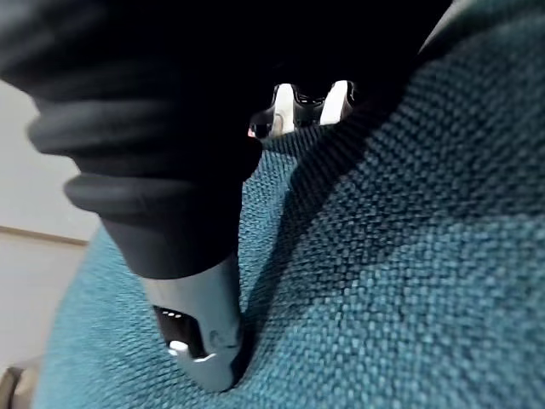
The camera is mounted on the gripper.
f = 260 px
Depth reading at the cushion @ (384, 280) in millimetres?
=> 60 millimetres.
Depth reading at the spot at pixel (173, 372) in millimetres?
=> 88 millimetres.
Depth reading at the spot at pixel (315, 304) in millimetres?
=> 68 millimetres.
